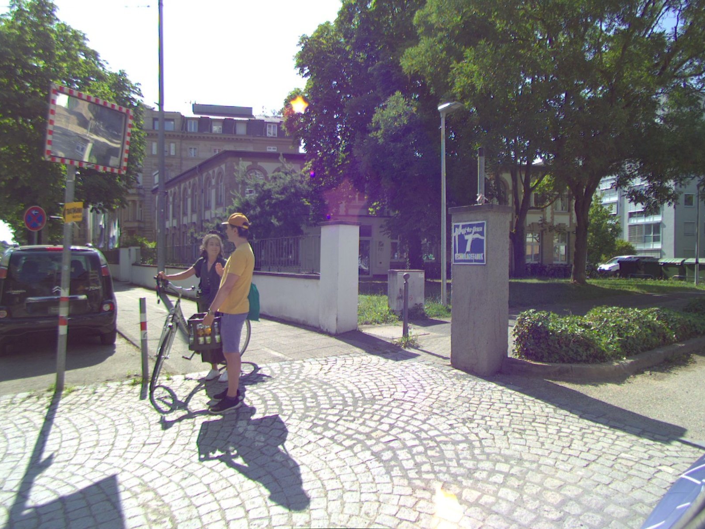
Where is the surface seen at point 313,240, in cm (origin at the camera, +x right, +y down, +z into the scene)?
(-76, -44, 856)

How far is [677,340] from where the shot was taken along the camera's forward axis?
646 centimetres

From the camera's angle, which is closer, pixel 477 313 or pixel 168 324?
pixel 168 324

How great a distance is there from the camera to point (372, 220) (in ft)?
89.3

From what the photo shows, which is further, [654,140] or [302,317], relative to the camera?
[654,140]

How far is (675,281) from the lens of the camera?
2113 cm

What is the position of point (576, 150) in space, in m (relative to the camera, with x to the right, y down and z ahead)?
(5.02, -2.46, 9.90)

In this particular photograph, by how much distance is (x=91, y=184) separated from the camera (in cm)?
2301

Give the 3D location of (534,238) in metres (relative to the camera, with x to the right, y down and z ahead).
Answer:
(12.97, -1.80, 31.49)

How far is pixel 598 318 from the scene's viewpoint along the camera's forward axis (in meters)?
6.03

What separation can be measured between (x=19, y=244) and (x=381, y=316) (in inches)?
264

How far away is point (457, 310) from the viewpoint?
552 cm

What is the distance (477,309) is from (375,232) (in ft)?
72.4

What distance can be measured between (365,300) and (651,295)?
948cm

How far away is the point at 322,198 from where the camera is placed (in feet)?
75.2

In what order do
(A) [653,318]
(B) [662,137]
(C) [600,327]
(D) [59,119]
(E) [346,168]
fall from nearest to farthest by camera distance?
(D) [59,119] < (C) [600,327] < (A) [653,318] < (B) [662,137] < (E) [346,168]

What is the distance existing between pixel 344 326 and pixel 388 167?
8744 millimetres

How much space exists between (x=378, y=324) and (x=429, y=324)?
0.98 m

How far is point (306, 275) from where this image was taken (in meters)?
8.48

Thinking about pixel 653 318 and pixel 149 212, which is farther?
pixel 149 212

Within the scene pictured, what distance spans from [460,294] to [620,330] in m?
2.14

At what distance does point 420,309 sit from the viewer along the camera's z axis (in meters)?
9.60

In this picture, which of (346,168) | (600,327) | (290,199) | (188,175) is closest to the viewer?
(600,327)
